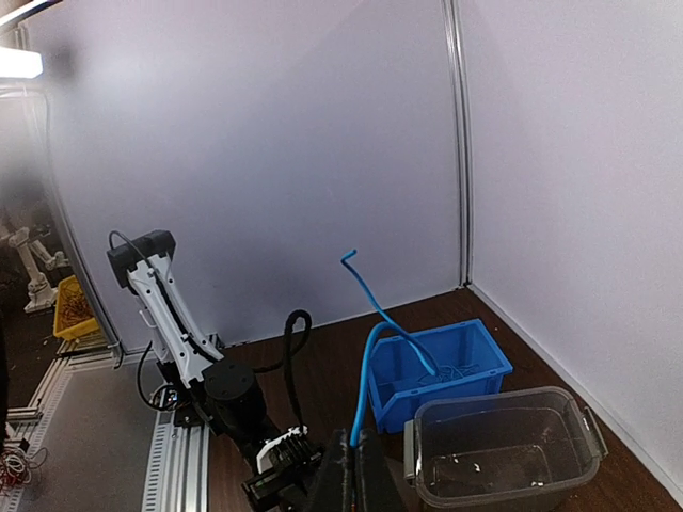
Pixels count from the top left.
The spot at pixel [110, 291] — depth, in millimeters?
795 mm
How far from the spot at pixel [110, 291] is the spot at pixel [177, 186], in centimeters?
34.1 cm
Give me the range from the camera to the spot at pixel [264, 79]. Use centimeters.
70.9 cm
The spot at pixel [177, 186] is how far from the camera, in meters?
0.749 m
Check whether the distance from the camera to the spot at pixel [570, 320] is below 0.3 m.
No
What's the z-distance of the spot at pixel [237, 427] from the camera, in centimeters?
35.1 cm
